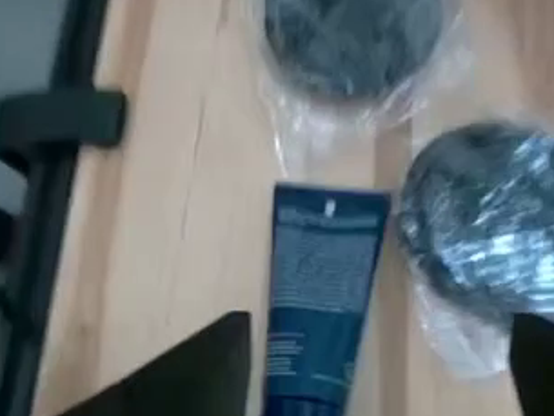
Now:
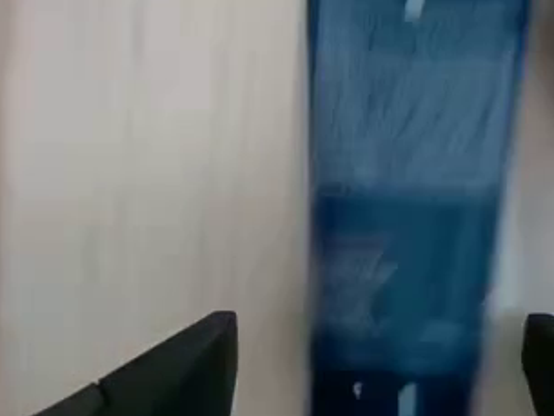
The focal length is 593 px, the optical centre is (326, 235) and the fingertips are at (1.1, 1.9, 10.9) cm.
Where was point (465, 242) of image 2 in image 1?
[343, 334]
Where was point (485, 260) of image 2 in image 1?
[353, 344]
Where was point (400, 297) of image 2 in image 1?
[307, 361]
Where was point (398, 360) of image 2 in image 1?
[304, 391]
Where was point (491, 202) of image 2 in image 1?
[361, 313]
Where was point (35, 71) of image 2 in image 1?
[127, 236]
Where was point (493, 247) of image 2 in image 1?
[359, 338]
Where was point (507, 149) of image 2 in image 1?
[370, 287]
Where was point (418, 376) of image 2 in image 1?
[313, 399]
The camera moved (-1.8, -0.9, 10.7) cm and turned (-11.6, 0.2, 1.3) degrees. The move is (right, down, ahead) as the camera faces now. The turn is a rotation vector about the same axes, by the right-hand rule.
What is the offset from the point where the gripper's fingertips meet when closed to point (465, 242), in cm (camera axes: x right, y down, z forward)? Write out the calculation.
In image 1: (343, 334)
Lens distortion: small
Corrected for the turn = (343, 334) rotated by (11.6, -0.2, -1.3) degrees = (342, 213)
Parallax in x = 342 - 465 = -123 px
Pixels from centre = 342 - 326 = 16 px
Depth = (focal length × move right - pixels from centre × move ahead) / parallax = (593 × (-1.8) - 16 × 10.7) / (-123) = (-1067.4 - 171.2) / (-123) = -1238.6 / (-123) = 10.1 cm
Right of the camera = (x - centre x) × depth / focal length = (465 - 326) × 10.1 / 593 = 2.4 cm
Down from the camera = (y - centre y) × depth / focal length = (242 - 235) × 10.1 / 593 = 0.1 cm
From the fingertips = (right, down, depth) - fingertips = (2.4, 0.1, 10.1) - (1.1, 1.9, 10.9) = (1.3, -1.8, -0.8) cm
If I closed now, would that point be between the fingertips? no
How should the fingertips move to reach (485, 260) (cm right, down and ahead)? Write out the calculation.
In image 1: (353, 344)
Lens distortion: small
Corrected for the turn = (353, 344) rotated by (11.6, -0.2, -1.3) degrees = (352, 222)
Parallax in x = 352 - 485 = -133 px
Pixels from centre = 352 - 326 = 26 px
Depth = (focal length × move right - pixels from centre × move ahead) / parallax = (593 × (-1.8) - 26 × 10.7) / (-133) = (-1067.4 - 278.2) / (-133) = -1345.6 / (-133) = 10.1 cm
Right of the camera = (x - centre x) × depth / focal length = (485 - 326) × 10.1 / 593 = 2.7 cm
Down from the camera = (y - centre y) × depth / focal length = (260 - 235) × 10.1 / 593 = 0.4 cm
From the fingertips = (right, down, depth) - fingertips = (2.7, 0.4, 10.1) - (1.1, 1.9, 10.9) = (1.6, -1.5, -0.8) cm
If I closed now, would that point be between the fingertips? maybe
